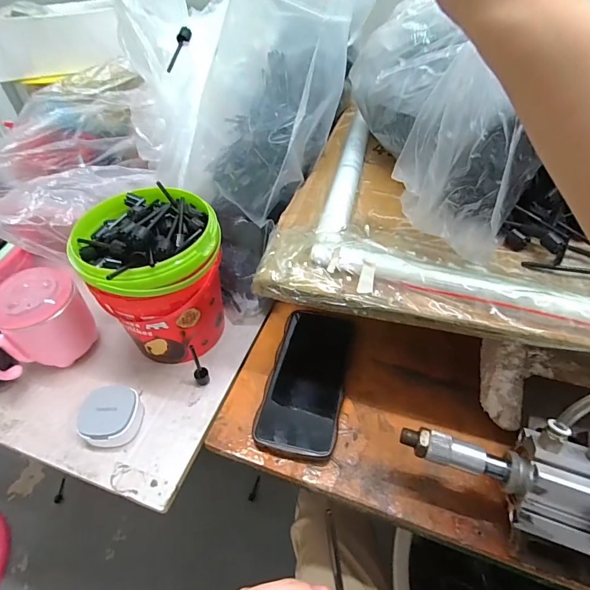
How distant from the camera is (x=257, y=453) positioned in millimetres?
364

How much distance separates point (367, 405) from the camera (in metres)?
0.391

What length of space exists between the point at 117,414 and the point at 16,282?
0.169m

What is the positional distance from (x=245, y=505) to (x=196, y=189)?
0.851 m

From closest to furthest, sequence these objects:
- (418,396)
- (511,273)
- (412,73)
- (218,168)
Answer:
1. (511,273)
2. (412,73)
3. (418,396)
4. (218,168)

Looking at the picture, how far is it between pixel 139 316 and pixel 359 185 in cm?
26.7

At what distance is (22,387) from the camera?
42.0 centimetres

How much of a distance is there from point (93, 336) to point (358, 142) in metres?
0.391

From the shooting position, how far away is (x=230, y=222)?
1.503 ft

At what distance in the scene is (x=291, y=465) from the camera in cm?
35.6

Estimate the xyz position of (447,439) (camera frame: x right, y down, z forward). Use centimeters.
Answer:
(11.7, 11.1, 29.5)

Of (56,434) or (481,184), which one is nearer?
(481,184)

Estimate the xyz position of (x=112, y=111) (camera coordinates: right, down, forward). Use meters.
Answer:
(-0.288, -0.290, 0.606)

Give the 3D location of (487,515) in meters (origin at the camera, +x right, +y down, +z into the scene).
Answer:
(0.163, 0.187, 0.324)

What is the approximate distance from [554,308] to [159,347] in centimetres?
36.1

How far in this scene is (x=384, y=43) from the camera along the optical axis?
386mm

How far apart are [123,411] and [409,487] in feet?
0.910

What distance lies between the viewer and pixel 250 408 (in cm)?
39.1

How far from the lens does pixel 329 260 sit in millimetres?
331

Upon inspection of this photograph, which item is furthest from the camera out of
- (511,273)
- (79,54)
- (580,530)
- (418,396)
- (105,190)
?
(79,54)

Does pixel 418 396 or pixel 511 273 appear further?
pixel 418 396

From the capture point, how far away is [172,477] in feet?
1.161

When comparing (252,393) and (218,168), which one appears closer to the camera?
(252,393)
